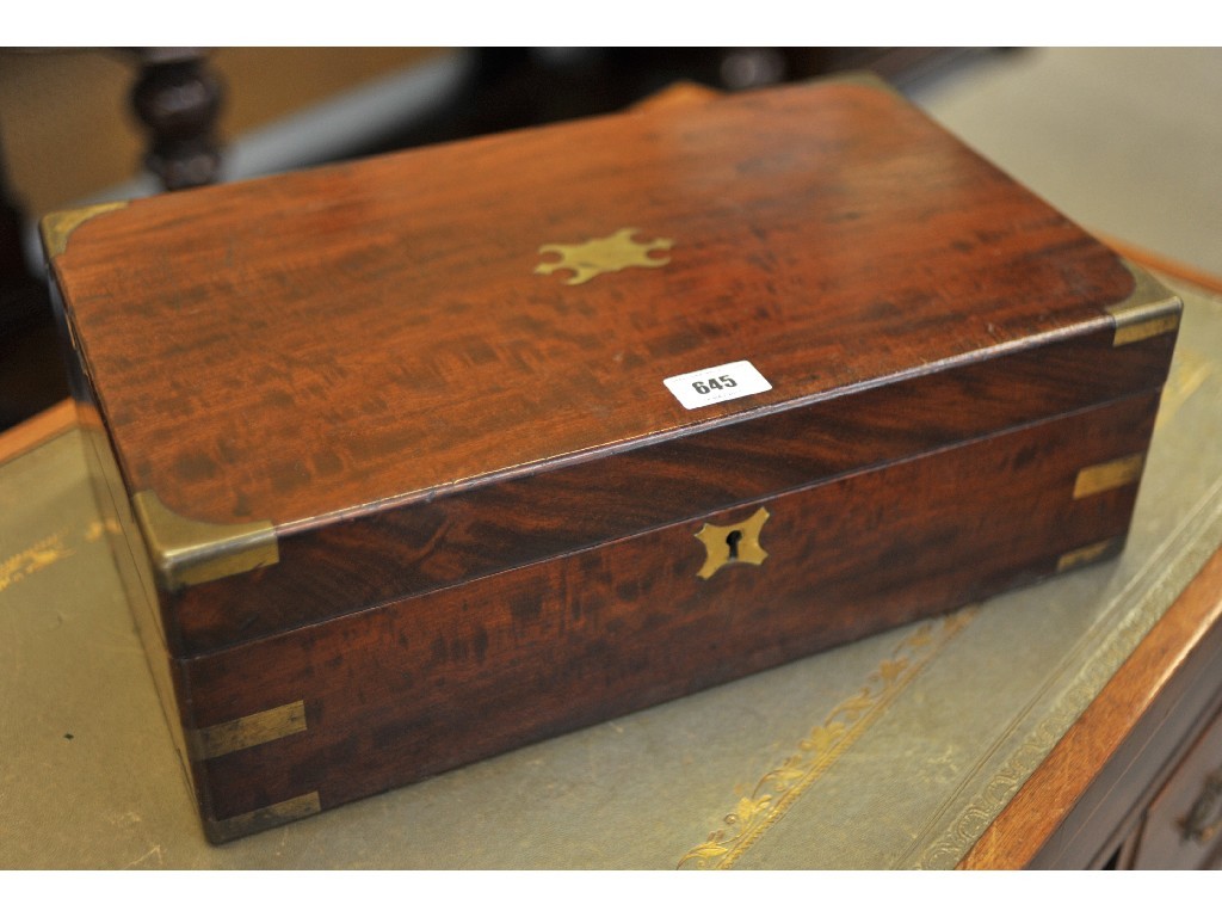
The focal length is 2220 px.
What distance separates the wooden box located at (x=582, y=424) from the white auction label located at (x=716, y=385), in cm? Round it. ~5 centimetres
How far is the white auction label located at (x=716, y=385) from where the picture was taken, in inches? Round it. ~31 inches
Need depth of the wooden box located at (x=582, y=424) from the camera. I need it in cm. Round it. ~76 centimetres
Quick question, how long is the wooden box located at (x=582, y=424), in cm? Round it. ~39 centimetres
